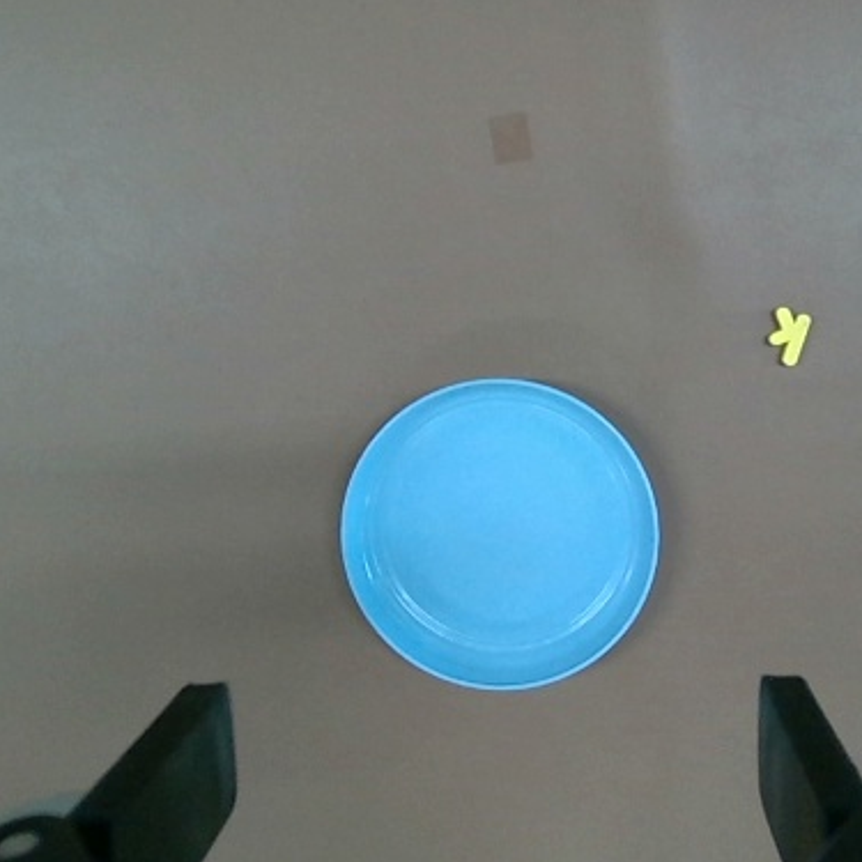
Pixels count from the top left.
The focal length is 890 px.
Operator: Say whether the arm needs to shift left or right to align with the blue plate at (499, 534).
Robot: Left
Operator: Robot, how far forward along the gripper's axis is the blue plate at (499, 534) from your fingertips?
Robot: 15.7 inches
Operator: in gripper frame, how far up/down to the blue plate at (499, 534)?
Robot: 3.3 inches down
